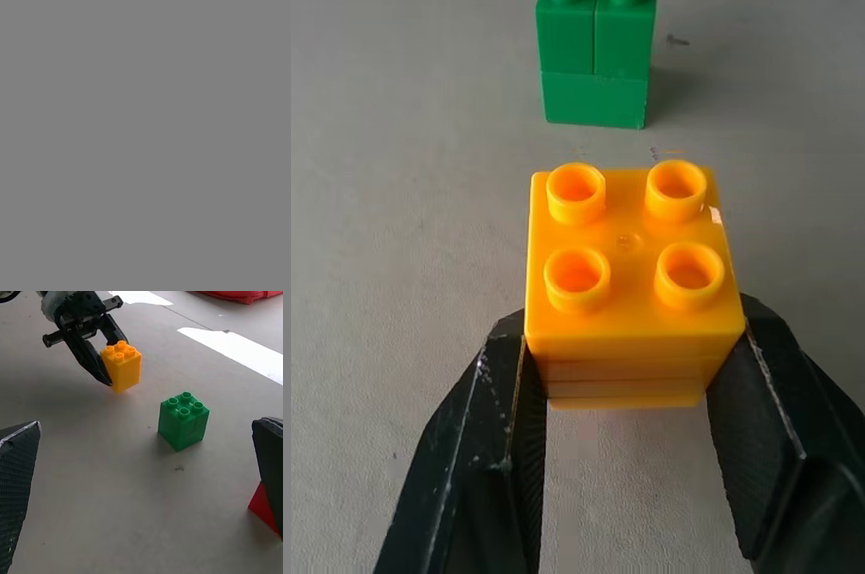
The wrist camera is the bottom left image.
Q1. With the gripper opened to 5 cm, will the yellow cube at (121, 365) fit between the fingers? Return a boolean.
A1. True

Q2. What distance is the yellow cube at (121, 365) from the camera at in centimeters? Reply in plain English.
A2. Roughly 29.5 cm from the viewpoint.

